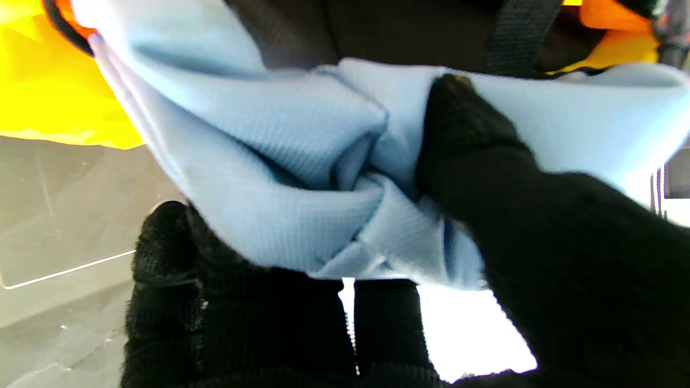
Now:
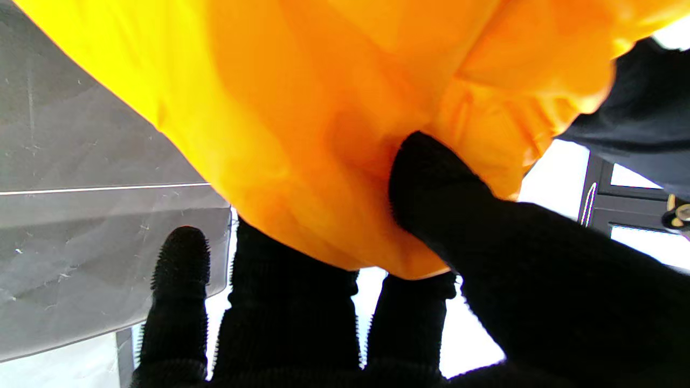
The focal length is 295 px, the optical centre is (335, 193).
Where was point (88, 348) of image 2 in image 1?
out of view
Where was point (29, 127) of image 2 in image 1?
[49, 216]
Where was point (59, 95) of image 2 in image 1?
[68, 180]
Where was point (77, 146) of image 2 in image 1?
[94, 222]
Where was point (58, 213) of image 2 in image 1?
[91, 285]
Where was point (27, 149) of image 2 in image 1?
[52, 235]
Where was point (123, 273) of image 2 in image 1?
hidden
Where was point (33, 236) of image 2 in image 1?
[74, 311]
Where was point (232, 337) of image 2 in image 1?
on the gripper
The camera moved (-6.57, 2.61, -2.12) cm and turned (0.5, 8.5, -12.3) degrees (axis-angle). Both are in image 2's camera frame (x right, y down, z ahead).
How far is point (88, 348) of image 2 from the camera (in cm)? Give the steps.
Same point in image 1: out of view, so can't triangulate
Estimated depth ≈ 42.3 cm
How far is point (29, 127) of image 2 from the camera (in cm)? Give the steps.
Same point in image 1: (49, 216)
Lens distortion: small
Corrected for the turn = (49, 216) rotated by (-0.5, -8.5, 12.3) degrees = (-49, 145)
Disparity in x = -49 − 29 = -78 px
Pixels from centre = -49 − 335 = -384 px
Depth = (focal length × move right − pixels from centre × move ahead) ÷ disparity = (295 × (-6.57) − (-384) × (-2.12)) ÷ (-78) = (-1938.15 − 814.08) ÷ (-78) = -2752.23 ÷ (-78) = 35.3 cm
